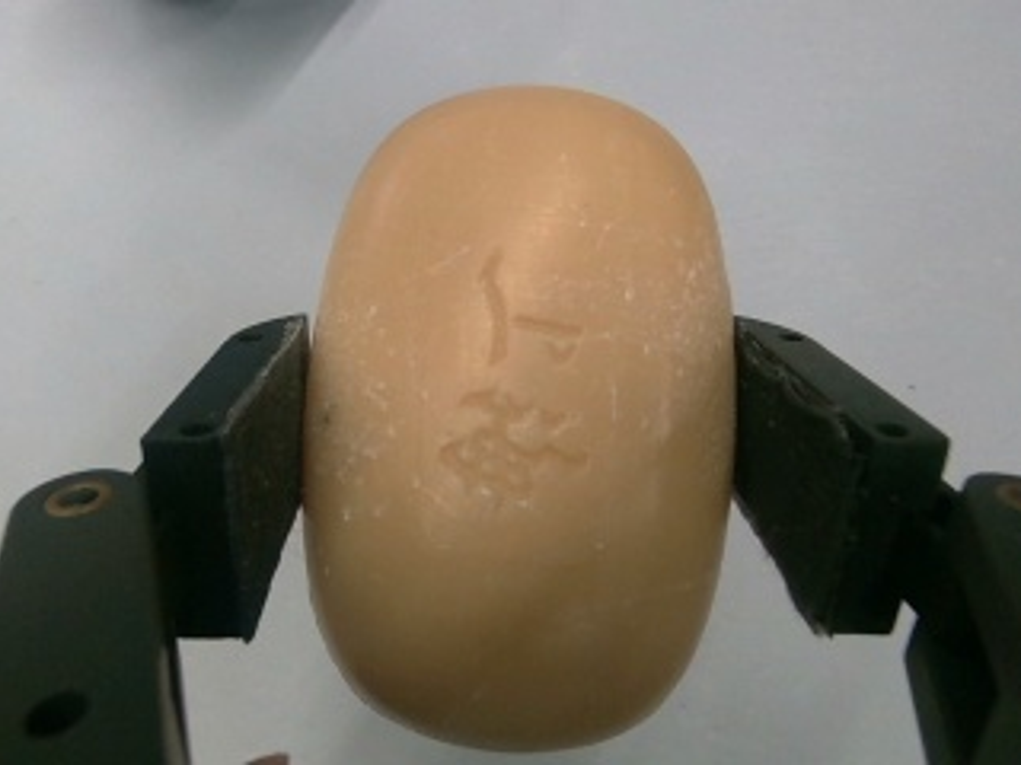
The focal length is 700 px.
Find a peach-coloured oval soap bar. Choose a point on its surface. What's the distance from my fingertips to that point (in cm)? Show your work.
Where the fingertips would meet: at (499, 352), depth: about 10.8 cm
Peach-coloured oval soap bar: at (518, 419), depth: about 7.9 cm
Ahead = object depth - fingertip depth = 7.9 - 10.8 = -2.9 cm
Right of the fingertips: about 0.1 cm
Down from the fingertips: about 0.9 cm
Distance = sqrt(ahead^2 + right^2 + down^2) = sqrt((-2.9)^2 + 0.1^2 + 0.9^2) = 3.0 cm
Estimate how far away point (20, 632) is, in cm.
5.4
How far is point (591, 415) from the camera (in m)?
0.08
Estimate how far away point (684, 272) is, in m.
0.09
